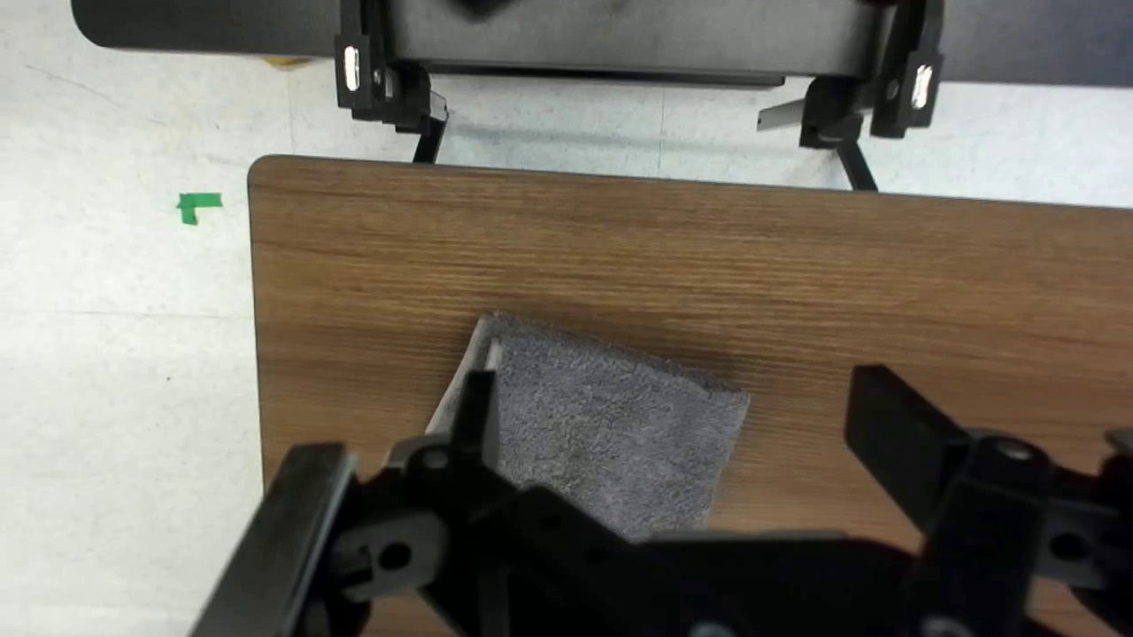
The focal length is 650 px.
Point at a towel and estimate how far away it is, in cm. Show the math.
Location: (610, 424)
Endpoints: (462, 358), (719, 480)
Size in the image = √((719 − 462)² + (480 − 358)²) = 284 px
Physical size ≈ 17.6 cm
Depth = focal length × physical size / size in the image = 650 × 17.6 / 284 = 40.3 cm
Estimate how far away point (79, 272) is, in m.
1.125
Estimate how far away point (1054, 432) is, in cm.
41.5
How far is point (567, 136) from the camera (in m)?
1.060
